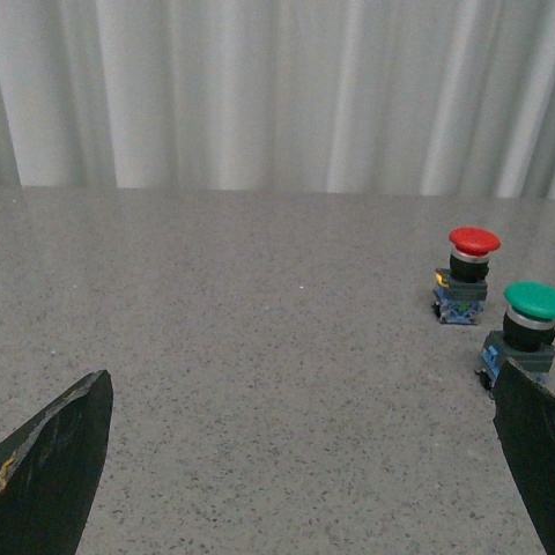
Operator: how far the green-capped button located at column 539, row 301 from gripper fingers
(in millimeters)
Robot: Approximately 247mm.
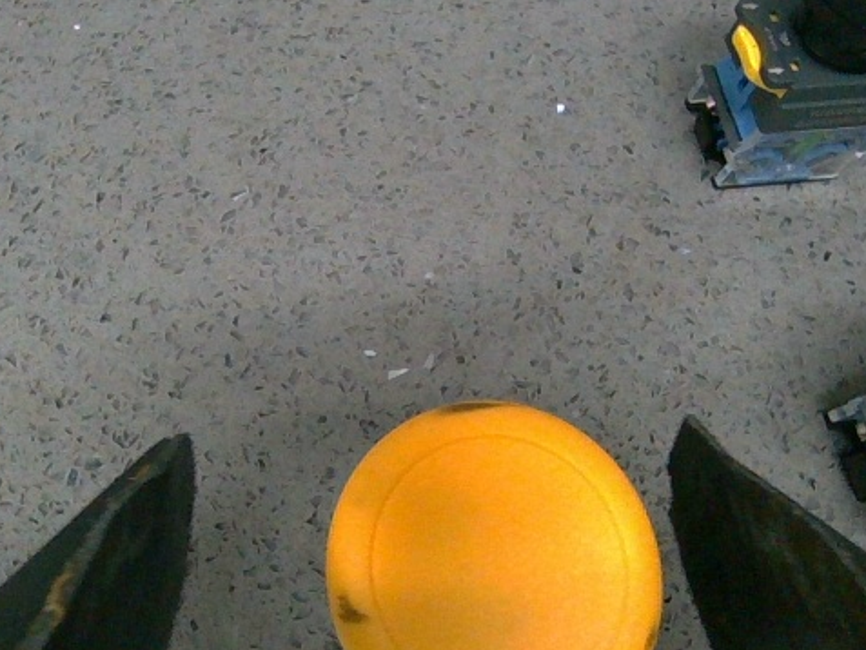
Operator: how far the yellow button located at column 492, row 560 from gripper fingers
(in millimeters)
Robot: Approximately 26mm.
